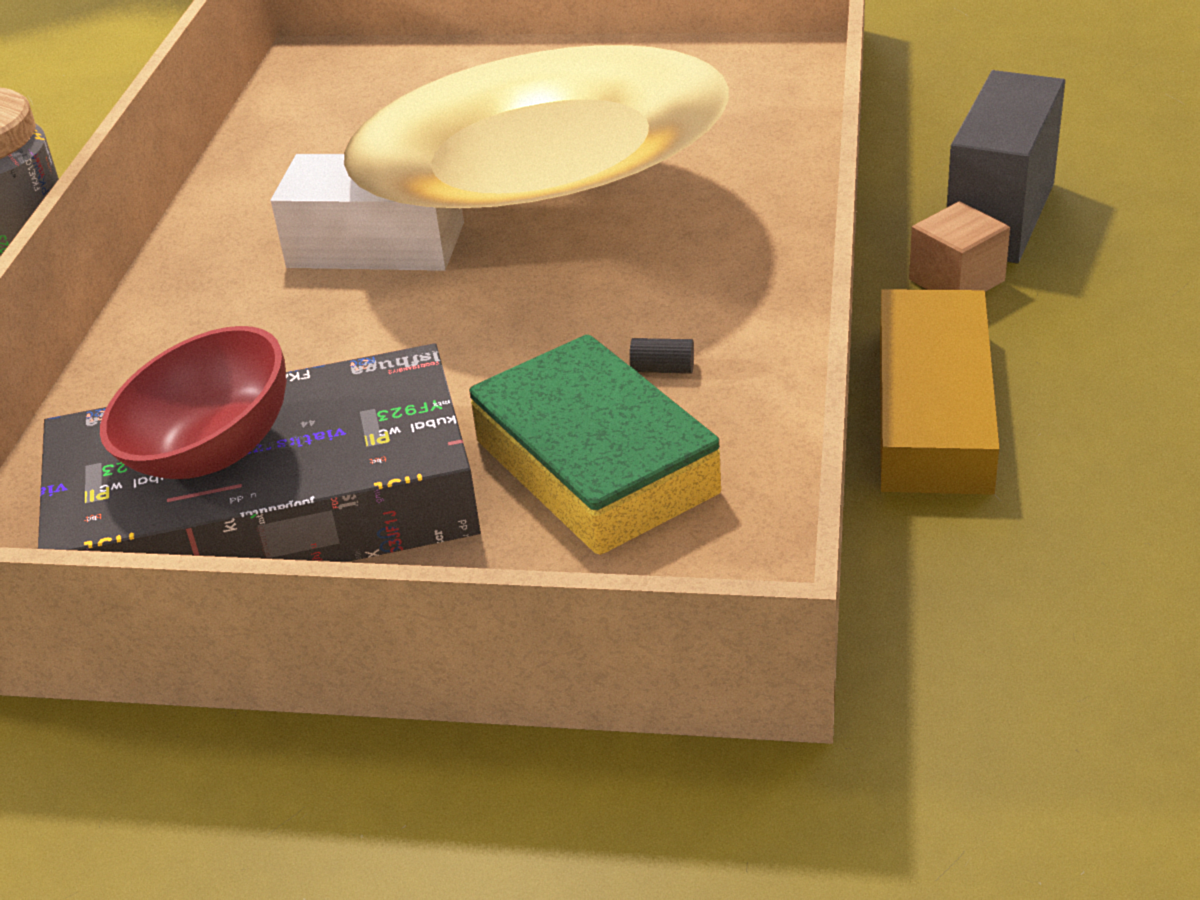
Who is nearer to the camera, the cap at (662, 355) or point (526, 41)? Looks like the cap at (662, 355).
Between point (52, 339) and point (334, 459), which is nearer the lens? Point (334, 459), it seems.
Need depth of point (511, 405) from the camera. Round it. Roughly 74 cm from the viewpoint.
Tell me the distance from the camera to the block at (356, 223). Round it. Depth: 88 cm.
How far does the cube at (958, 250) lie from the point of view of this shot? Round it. The cube at (958, 250) sits about 82 cm away.
